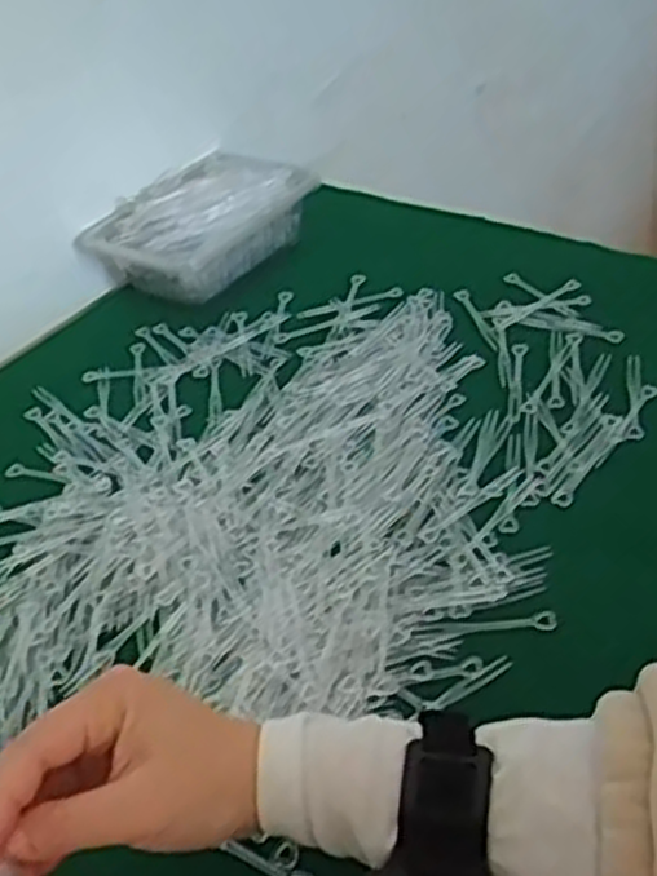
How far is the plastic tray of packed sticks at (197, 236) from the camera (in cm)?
87.0
